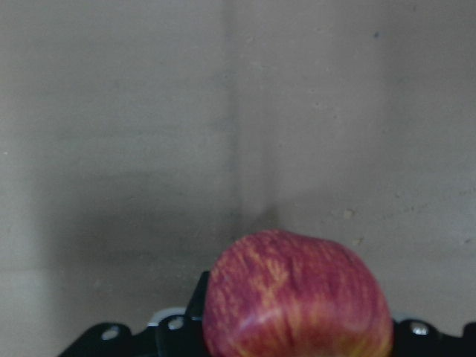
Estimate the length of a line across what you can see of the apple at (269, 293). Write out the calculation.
Real span ≈ 5.5 cm
Endpoints: (206, 293), (382, 293)
Span in the image = 382 − 206 = 176 px
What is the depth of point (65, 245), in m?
0.156
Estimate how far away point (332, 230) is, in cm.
15.2
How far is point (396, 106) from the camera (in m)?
0.146
